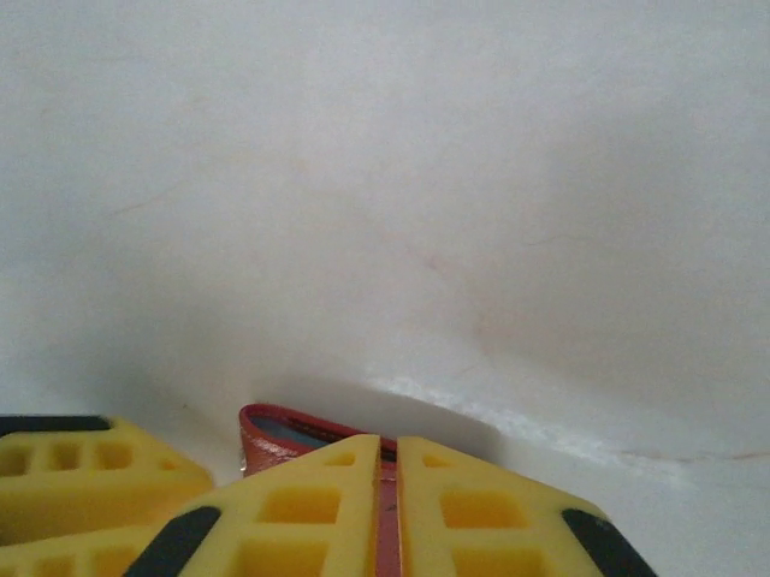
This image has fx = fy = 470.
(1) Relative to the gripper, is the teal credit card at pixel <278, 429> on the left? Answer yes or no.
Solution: Yes.
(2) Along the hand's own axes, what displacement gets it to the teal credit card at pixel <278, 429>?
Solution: Left by 33 millimetres, down by 29 millimetres and forward by 38 millimetres.
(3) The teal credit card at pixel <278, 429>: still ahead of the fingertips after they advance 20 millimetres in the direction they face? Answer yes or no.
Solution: Yes.
